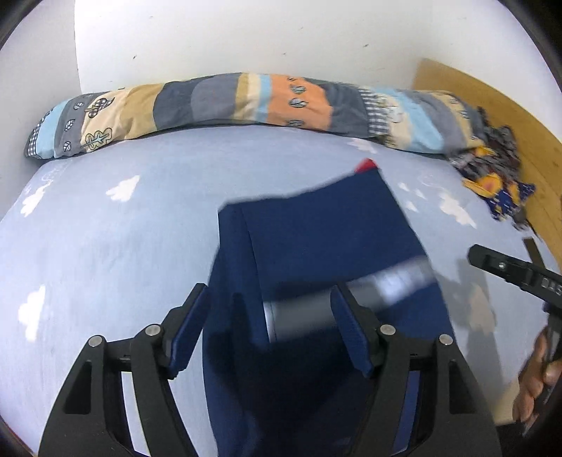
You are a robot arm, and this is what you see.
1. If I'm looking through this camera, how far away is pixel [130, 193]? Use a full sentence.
The camera is separated from pixel [130, 193] by 0.340m.
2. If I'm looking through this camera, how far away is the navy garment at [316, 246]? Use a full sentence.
The camera is separated from the navy garment at [316, 246] by 0.216m.
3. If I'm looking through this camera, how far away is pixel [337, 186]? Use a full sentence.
The camera is separated from pixel [337, 186] by 0.269m.
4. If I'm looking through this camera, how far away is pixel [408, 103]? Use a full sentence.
The camera is separated from pixel [408, 103] by 0.544m.
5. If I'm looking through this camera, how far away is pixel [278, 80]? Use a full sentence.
The camera is separated from pixel [278, 80] by 0.496m.
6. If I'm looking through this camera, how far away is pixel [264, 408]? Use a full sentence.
The camera is separated from pixel [264, 408] by 0.126m.
